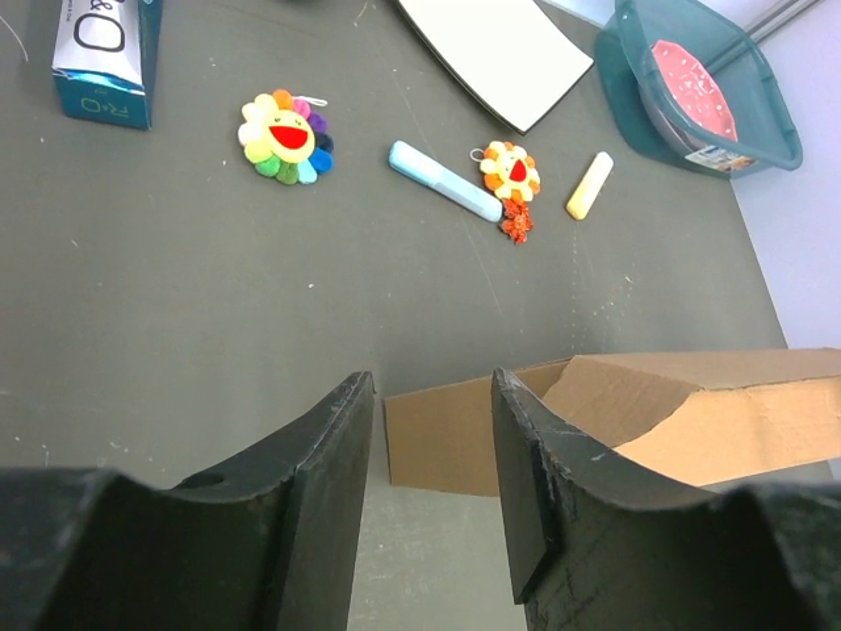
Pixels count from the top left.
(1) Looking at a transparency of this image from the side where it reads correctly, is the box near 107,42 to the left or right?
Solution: left
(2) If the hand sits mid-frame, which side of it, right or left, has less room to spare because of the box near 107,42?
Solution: left
